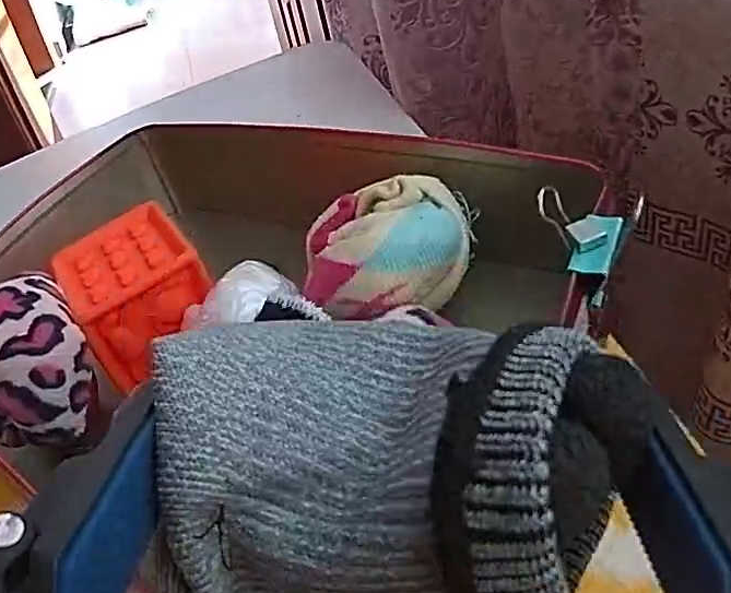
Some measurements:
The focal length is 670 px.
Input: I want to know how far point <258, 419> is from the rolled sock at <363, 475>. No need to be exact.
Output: 2 centimeters
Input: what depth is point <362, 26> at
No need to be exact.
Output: 47 centimeters
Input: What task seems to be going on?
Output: Moving a knitted item into or out of a box
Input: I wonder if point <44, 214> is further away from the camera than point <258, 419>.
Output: Yes
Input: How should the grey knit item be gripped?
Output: Gently but firmly, without snagging the knit
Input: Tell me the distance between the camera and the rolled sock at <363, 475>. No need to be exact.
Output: 10 centimeters
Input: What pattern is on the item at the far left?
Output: Pink and black leopard-like spots
